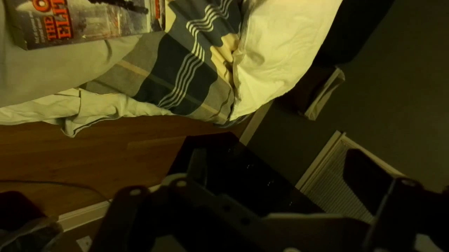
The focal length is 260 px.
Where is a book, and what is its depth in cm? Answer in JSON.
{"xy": [50, 23], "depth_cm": 25.7}
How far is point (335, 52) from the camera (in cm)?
194.9
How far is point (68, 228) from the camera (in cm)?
132.2
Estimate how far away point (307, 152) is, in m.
2.491
